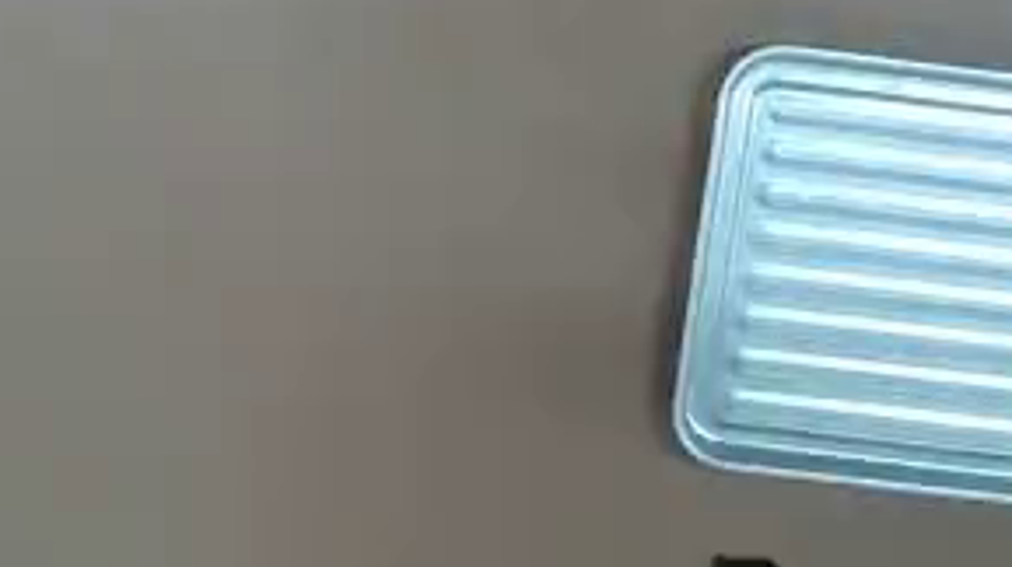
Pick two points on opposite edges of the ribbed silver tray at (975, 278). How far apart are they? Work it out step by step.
Actual size ~ 19.9 cm
Opposite edges: (949, 495), (999, 74)
Apparent size = sqrt((999 - 949)**2 + (495 - 74)**2) = 424 px
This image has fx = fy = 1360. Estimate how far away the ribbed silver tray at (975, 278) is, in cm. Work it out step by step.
Distance from the camera = focal length * actual size / apparent size = 1360 * 19.9 / 424 = 63.8 cm
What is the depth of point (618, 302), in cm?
63.8
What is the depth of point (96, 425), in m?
0.65
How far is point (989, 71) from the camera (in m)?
0.62
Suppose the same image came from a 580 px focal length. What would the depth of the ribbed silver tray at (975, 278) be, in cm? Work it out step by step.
Distance from the camera = focal length * actual size / apparent size = 580 * 19.9 / 424 = 27.2 cm
